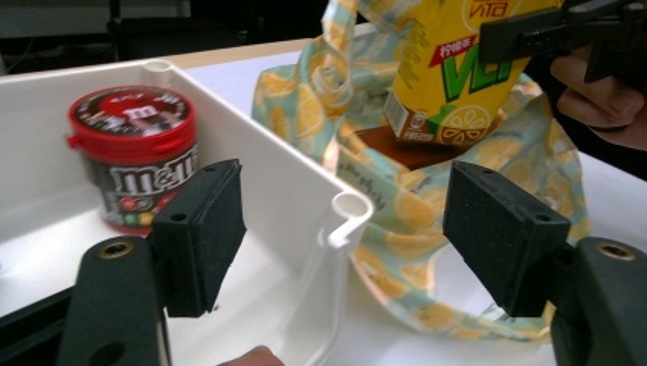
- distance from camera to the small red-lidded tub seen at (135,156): 17 cm
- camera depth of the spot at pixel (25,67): 152 cm
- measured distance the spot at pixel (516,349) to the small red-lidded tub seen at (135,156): 25 cm
